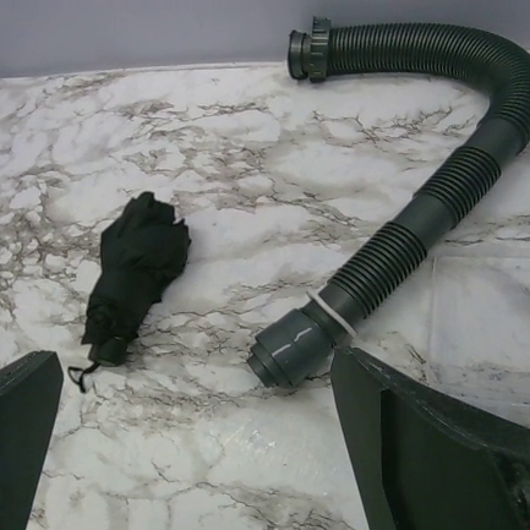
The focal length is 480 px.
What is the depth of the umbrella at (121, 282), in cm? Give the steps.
Physical span ≈ 16.6 cm
Endpoints: (83, 343), (171, 206)
Span in the image = √((171 − 83)² + (343 − 206)²) = 163 px
Distance = focal length × physical span / span in the image = 480 × 16.6 / 163 = 48.9 cm
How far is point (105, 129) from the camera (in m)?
0.696
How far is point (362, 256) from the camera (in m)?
0.407
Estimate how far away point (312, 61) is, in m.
0.548
